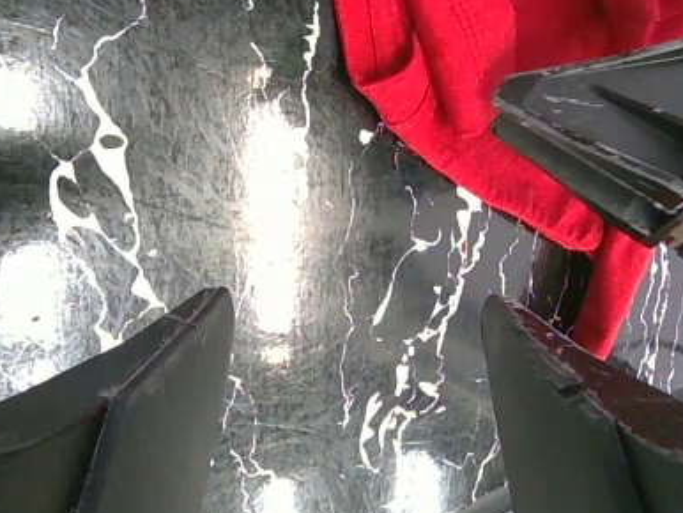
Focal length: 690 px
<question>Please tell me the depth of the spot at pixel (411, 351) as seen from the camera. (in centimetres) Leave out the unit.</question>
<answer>30.8</answer>
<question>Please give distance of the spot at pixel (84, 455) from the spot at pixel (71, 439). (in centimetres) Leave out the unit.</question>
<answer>0.4</answer>
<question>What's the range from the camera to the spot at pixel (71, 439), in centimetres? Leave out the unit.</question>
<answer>7.3</answer>
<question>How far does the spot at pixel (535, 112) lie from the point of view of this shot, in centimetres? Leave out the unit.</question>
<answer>25.3</answer>
